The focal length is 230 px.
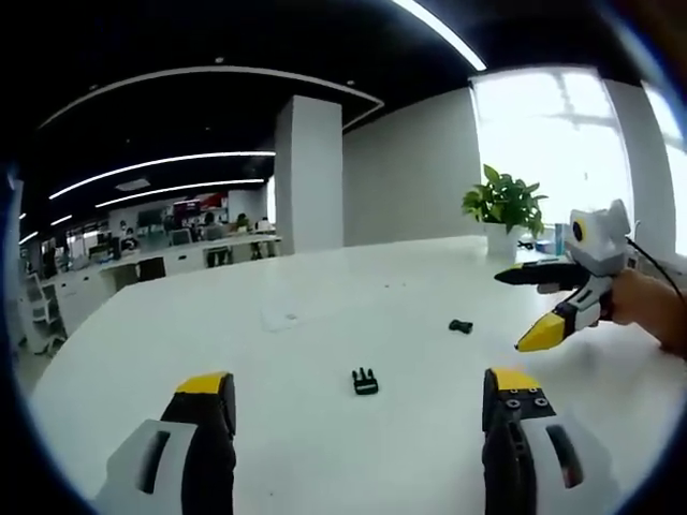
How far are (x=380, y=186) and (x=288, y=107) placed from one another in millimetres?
1700

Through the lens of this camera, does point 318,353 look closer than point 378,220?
Yes

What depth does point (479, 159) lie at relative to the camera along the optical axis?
6.333ft

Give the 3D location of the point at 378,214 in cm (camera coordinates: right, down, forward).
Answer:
(34.4, -80.1, 316.3)

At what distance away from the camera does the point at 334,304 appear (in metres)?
0.356

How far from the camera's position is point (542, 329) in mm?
140

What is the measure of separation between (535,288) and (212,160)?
5563 mm

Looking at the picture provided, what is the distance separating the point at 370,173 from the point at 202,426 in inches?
135.21

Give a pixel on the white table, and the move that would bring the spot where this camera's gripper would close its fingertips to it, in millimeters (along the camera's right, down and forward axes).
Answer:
[322, 290], offset (-57, -13, 304)

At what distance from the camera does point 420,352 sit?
218 millimetres

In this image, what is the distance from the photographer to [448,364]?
19.3 centimetres

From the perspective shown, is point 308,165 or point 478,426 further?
point 308,165

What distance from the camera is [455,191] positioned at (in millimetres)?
2219

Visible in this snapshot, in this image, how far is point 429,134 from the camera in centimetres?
228.9

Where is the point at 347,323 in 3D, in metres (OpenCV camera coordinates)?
(-0.009, 0.069, 0.292)

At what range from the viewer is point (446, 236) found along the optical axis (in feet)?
7.924

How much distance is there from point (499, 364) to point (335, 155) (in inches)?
114.96

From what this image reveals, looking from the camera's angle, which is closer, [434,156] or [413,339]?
[413,339]
